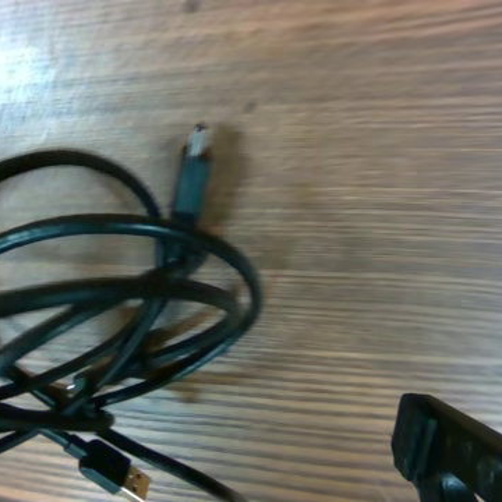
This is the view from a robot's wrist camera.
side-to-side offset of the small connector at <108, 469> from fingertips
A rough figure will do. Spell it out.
thirty-four millimetres left
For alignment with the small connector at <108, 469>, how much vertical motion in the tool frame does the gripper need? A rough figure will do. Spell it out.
ninety-one millimetres down
